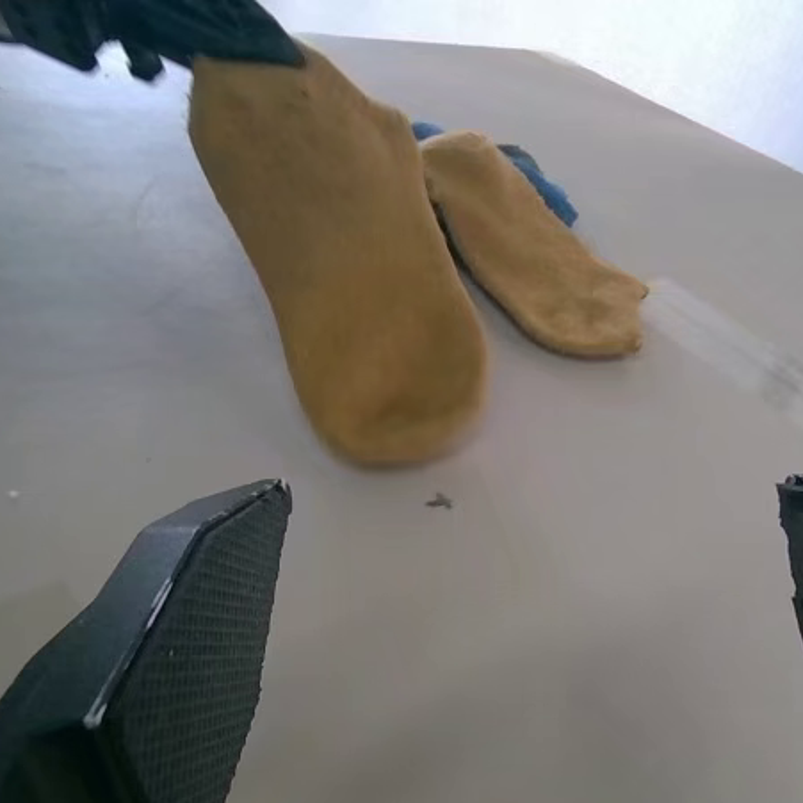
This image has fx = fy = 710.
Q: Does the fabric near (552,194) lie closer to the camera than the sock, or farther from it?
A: Farther.
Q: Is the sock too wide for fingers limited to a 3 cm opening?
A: Yes.
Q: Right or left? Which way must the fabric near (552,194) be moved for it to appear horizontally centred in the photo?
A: Left.
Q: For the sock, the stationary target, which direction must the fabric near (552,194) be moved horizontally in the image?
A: Left.
